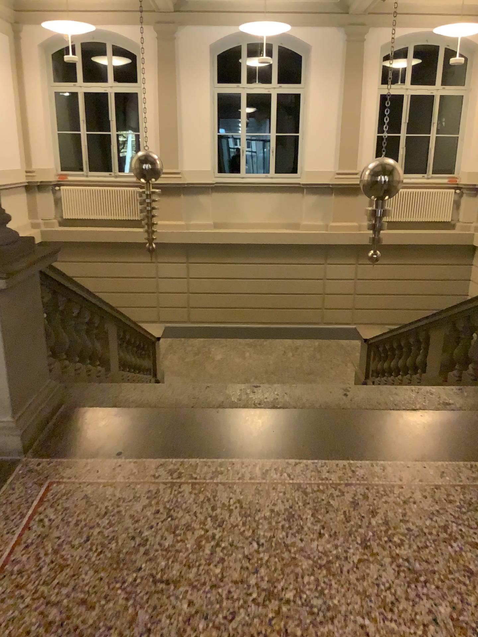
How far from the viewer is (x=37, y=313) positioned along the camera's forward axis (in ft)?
8.68

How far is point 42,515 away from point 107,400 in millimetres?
1013

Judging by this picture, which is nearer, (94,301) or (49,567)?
(49,567)

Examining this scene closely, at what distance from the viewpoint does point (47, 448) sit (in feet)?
8.41

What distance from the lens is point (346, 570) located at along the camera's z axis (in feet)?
5.95

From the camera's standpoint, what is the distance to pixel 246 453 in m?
2.60

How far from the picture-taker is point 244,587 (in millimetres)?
1745

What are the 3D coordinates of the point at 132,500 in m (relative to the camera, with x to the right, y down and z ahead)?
(-0.44, 0.78, 2.18)

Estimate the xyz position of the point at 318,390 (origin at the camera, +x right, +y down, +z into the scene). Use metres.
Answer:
(0.50, 0.49, 3.26)

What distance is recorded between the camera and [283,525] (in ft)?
6.71

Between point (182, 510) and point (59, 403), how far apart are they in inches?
47.2

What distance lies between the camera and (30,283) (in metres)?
2.55

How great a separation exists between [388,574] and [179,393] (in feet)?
5.55

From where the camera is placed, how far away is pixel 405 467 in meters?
2.44

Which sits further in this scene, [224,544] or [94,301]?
[94,301]

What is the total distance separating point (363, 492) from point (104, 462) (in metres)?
1.17

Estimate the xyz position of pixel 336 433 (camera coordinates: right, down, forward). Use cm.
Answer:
(51, 63, 274)

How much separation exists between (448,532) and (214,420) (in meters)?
1.26

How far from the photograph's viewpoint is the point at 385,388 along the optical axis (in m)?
3.29

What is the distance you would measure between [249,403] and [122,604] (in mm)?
1473
